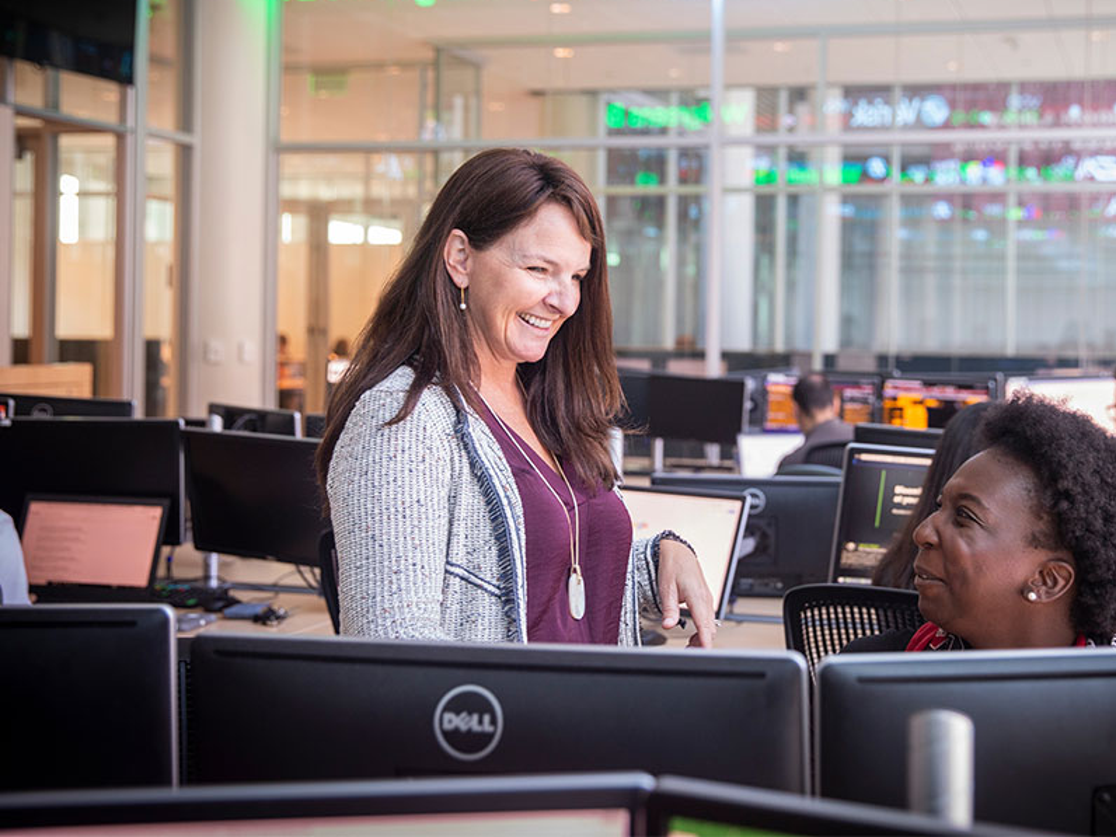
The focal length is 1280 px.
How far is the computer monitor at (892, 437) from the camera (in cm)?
374.6
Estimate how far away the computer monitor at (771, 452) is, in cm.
537.9
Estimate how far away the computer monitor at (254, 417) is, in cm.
482.8
